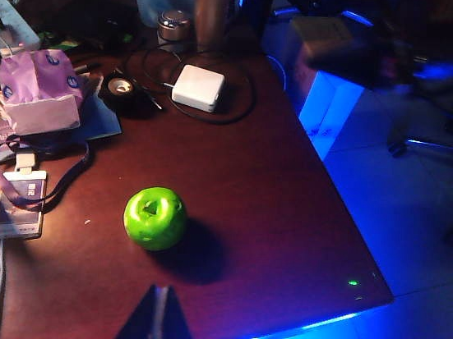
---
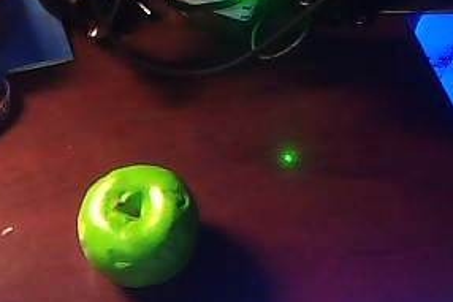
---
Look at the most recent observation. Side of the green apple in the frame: left.
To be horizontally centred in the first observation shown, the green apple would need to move right.
